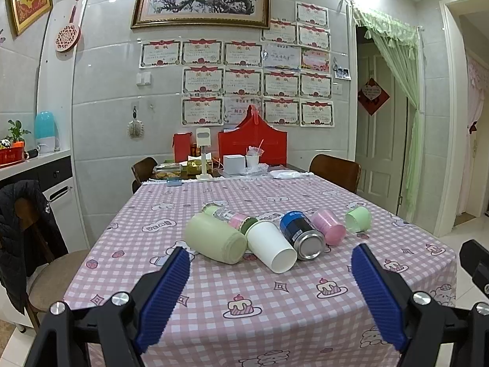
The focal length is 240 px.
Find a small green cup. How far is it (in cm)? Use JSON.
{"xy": [358, 218], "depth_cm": 54.8}
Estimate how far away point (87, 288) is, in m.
0.299
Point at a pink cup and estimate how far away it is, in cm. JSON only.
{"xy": [329, 225], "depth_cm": 49.6}
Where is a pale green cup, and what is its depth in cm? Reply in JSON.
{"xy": [215, 238], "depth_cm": 41.4}
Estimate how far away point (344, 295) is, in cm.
34.3
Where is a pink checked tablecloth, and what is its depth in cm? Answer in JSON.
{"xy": [252, 319], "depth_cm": 29.7}
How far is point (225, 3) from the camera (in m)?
1.326
